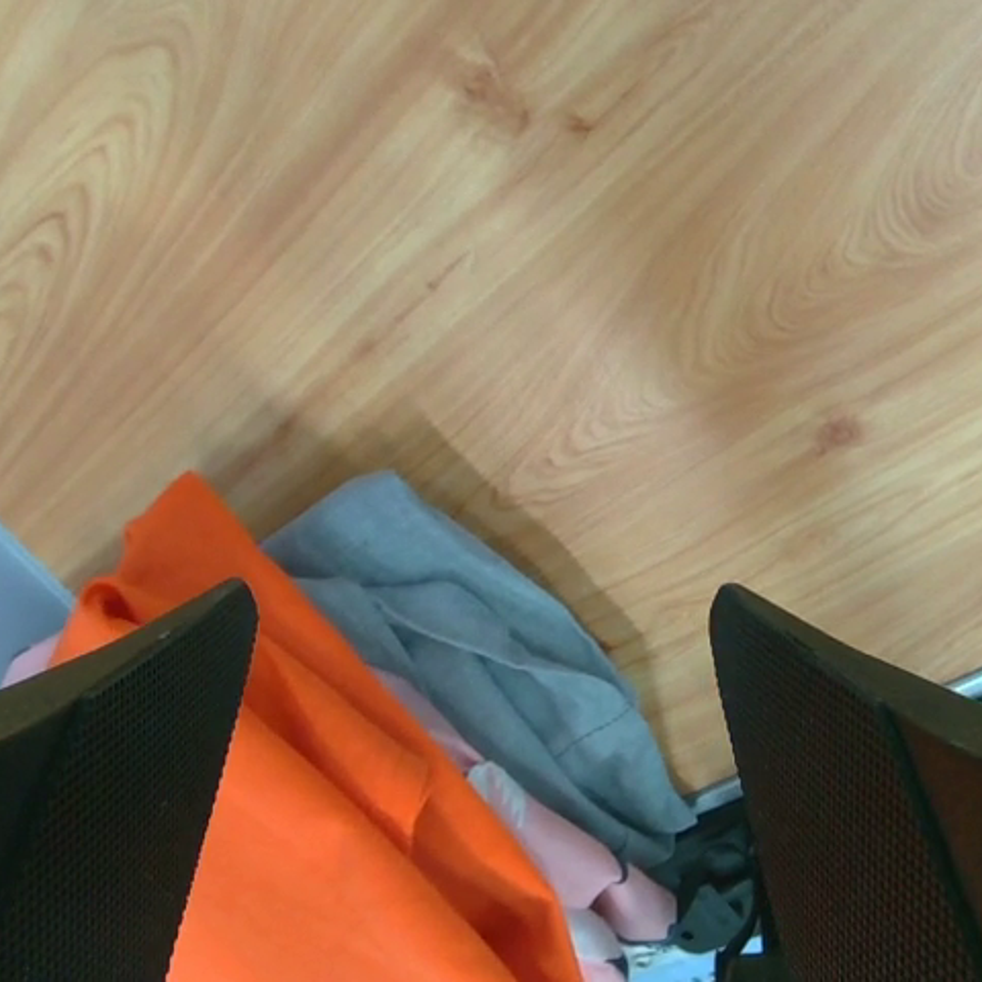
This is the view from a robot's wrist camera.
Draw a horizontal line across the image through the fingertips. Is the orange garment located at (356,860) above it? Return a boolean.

false

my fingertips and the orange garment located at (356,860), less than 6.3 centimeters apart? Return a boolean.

false

